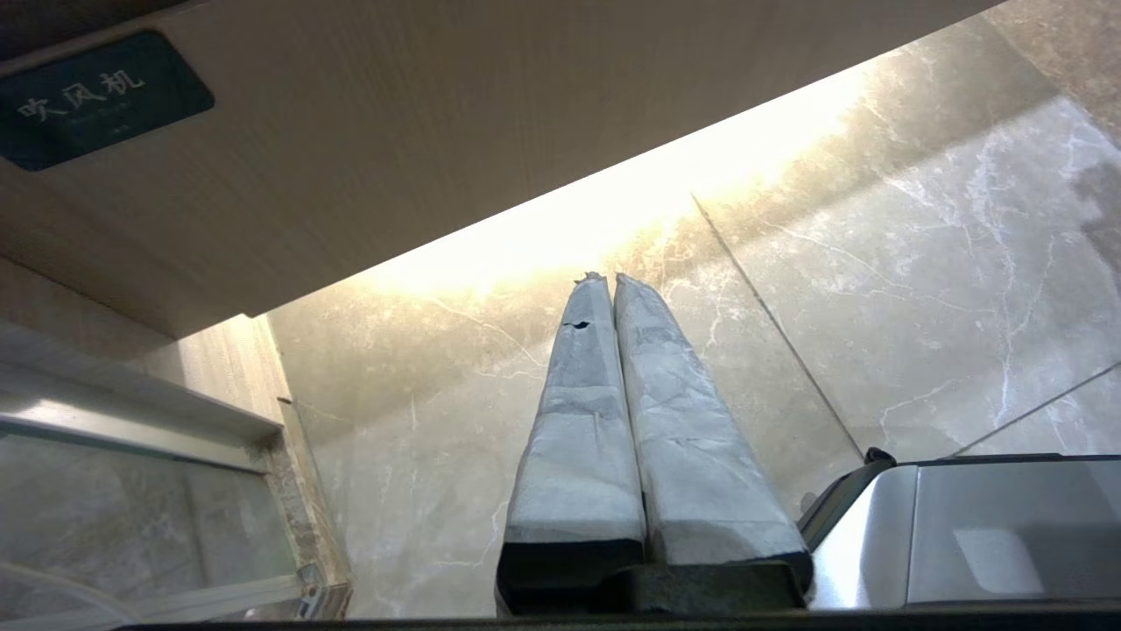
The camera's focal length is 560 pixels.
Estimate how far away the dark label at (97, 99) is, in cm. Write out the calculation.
Physical size ≈ 5.2 cm
Endpoints: (82, 52), (113, 144)
Size in pixels = √((113 − 82)² + (144 − 52)²) = 97 px
Depth = focal length × physical size ÷ size in pixels = 560 × 5.2 ÷ 97 = 30.0 cm
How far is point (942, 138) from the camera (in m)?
0.78
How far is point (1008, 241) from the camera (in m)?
0.72
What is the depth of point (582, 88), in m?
0.44
